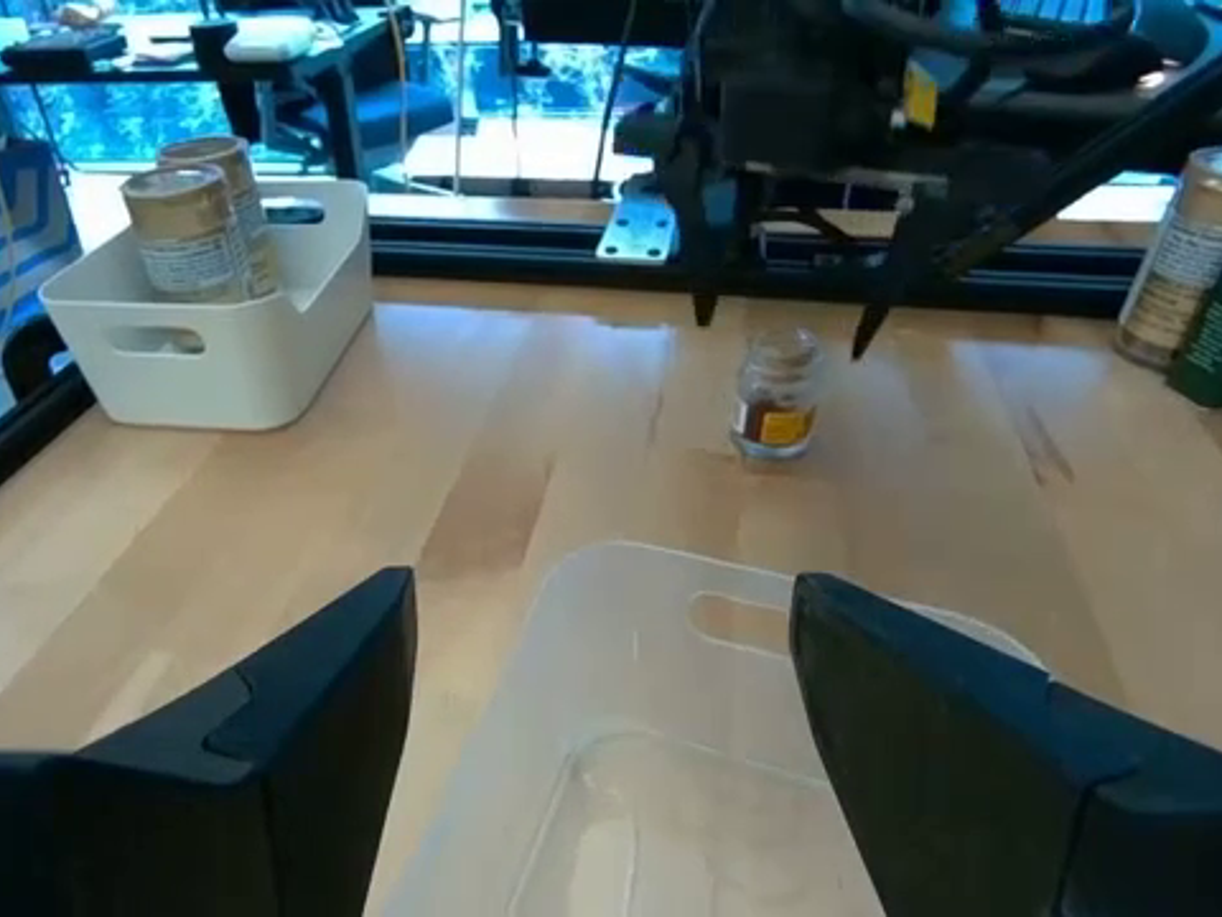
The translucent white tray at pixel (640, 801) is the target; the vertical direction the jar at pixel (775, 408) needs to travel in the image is down.
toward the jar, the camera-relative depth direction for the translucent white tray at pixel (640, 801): farther
